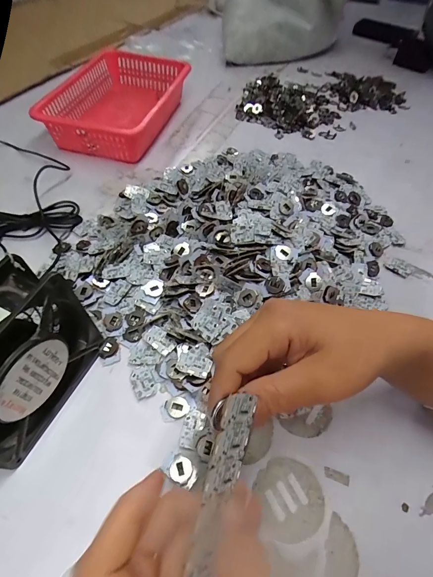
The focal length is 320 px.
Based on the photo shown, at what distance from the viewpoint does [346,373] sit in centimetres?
18.6

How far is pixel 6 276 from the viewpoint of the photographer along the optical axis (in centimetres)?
22.0

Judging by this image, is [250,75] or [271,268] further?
[250,75]

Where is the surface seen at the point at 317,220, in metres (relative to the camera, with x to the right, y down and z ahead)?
(0.126, -0.085, 0.398)

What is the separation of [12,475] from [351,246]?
394 mm

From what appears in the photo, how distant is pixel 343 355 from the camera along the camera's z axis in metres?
0.18

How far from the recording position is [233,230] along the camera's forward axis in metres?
0.36

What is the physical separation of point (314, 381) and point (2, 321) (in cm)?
18.8

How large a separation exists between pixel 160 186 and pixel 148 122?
9.6 cm

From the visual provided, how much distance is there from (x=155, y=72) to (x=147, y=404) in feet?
1.97

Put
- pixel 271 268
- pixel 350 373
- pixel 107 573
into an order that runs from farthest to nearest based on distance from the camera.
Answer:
1. pixel 271 268
2. pixel 350 373
3. pixel 107 573

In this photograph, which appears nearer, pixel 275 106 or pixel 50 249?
pixel 50 249

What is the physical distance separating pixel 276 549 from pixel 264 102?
65.5 centimetres

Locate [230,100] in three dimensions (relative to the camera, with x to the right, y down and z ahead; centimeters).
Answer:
(2.7, -37.1, 63.2)

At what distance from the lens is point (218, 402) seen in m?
0.19

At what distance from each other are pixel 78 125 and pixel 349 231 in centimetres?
39.3

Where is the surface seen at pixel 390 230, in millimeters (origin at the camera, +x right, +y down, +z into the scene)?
(226, -76, 417)

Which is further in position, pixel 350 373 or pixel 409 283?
pixel 409 283

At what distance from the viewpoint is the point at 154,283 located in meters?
0.34

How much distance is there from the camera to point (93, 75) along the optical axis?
22.05 inches

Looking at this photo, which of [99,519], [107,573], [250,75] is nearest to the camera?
[107,573]

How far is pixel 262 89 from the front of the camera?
61.8cm

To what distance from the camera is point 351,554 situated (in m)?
0.23
